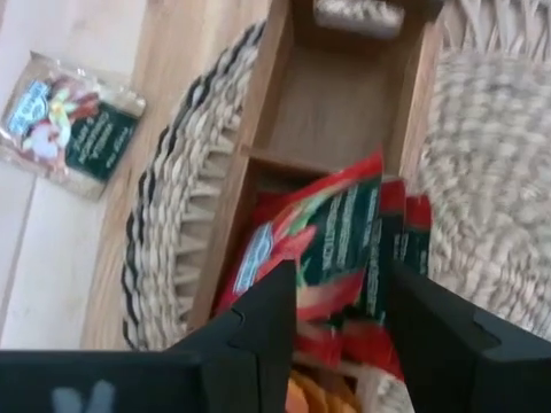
(1) How wide is the pale apple tea sachet near (62, 133) from the gripper's point of view?
Solution: ~7.3 cm.
(2) What is the depth value of the pale apple tea sachet near (62, 133)?
Solution: ~21.0 cm.
(3) Report the point-to-point distance between the wooden tray near (334, 108) and the pale apple tea sachet near (62, 133).
Solution: ~15.5 cm.
